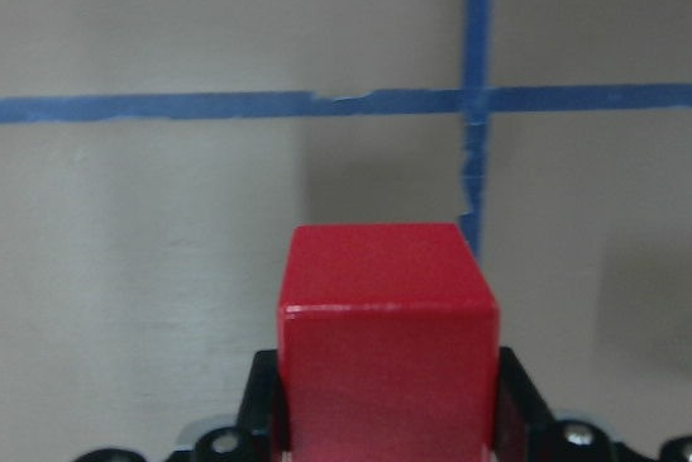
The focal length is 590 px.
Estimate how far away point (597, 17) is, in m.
0.250
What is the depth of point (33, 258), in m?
0.260
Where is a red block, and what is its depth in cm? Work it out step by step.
Pixel: (390, 313)
Edge pixels: (278, 348), (497, 348)
Size in pixels = 497 - 278 = 219 px
Actual size ≈ 5.0 cm
Distance = focal length · actual size / size in pixels = 590 · 5.0 / 219 = 13.5 cm
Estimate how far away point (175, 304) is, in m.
0.266
